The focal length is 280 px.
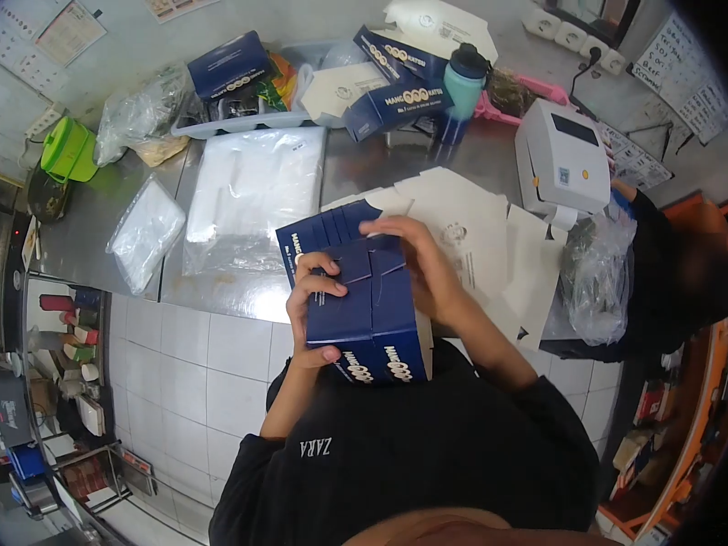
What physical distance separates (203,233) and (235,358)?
1.038m

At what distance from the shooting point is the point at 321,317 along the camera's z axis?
249 millimetres

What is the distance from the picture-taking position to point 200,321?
1.424 m

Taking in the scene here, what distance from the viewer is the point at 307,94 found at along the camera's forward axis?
433mm

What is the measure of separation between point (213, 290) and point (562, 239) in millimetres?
823

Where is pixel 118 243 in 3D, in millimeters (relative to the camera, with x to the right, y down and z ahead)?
(-723, -90, 591)

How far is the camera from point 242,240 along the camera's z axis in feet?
1.842

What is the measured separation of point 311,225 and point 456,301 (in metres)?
0.269

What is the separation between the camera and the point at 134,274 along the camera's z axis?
1.821 feet

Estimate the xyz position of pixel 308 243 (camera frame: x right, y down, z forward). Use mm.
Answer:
(-89, -48, 441)

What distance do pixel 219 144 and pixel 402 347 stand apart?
0.660 m

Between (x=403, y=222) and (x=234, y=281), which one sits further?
(x=234, y=281)

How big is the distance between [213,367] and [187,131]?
4.304ft

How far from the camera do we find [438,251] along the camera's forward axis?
265 millimetres

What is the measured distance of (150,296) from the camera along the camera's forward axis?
1.891 ft

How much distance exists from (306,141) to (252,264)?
0.303 m

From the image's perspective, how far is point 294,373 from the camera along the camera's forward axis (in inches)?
12.39

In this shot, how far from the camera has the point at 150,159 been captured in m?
0.586

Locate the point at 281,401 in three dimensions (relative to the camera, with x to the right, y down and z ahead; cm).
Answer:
(-10.5, 17.0, 32.8)
